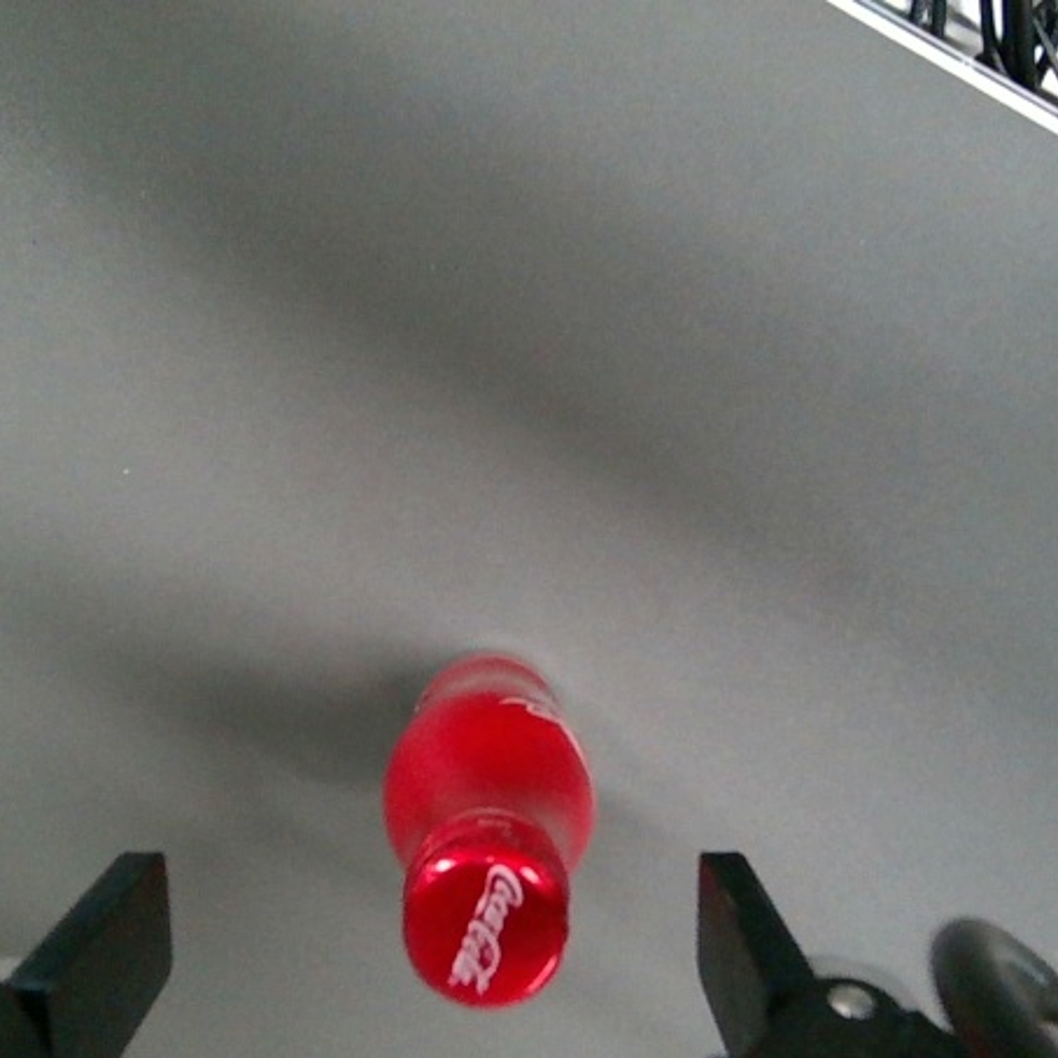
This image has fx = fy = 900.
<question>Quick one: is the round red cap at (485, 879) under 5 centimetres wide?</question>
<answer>Yep</answer>
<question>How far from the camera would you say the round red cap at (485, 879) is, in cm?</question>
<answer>13.8 centimetres</answer>
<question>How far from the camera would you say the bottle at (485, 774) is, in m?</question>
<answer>0.178 metres</answer>
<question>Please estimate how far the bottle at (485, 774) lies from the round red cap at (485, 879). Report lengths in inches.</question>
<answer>1.6 inches</answer>
